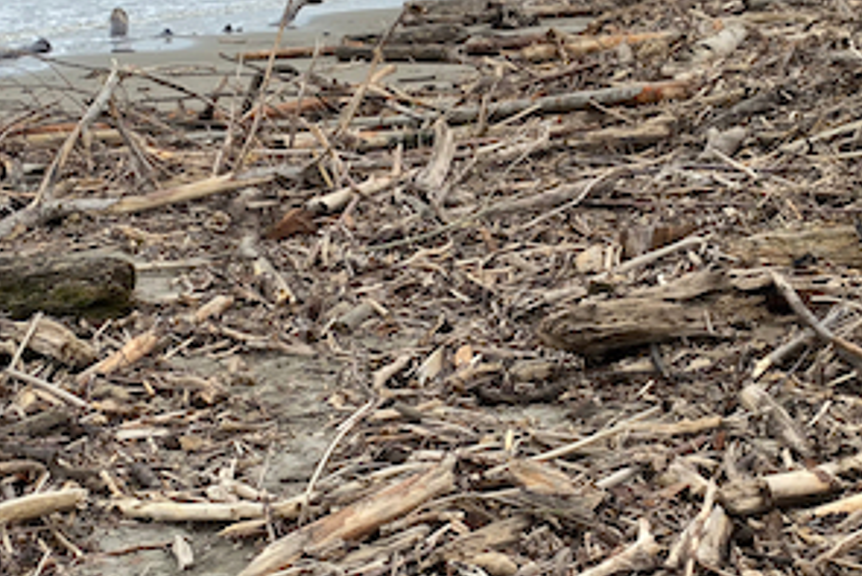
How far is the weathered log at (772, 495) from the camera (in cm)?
326.4
